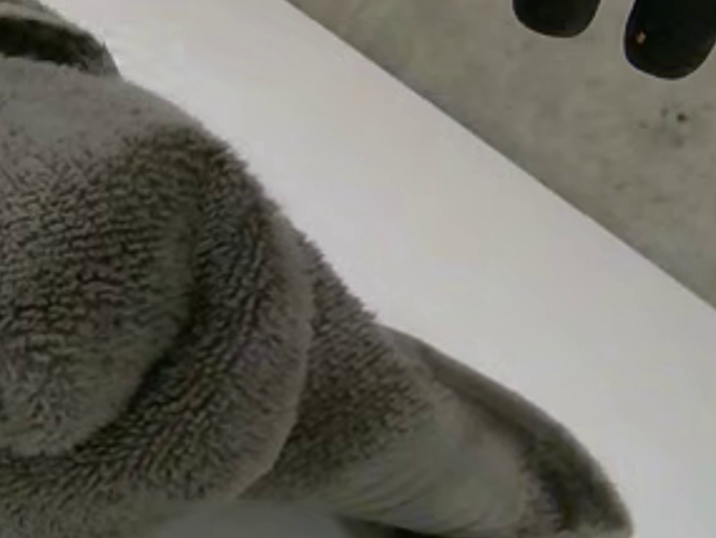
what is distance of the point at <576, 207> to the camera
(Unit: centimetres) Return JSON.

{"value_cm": 62.5}

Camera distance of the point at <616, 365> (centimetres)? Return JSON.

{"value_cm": 46.5}

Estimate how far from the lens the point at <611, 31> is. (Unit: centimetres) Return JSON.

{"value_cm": 59.3}

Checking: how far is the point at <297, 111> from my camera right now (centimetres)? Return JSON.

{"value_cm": 51.7}

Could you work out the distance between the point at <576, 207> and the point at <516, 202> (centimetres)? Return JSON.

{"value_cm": 6.4}

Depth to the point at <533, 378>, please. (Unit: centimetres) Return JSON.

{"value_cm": 41.2}

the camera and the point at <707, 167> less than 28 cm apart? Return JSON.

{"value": false}

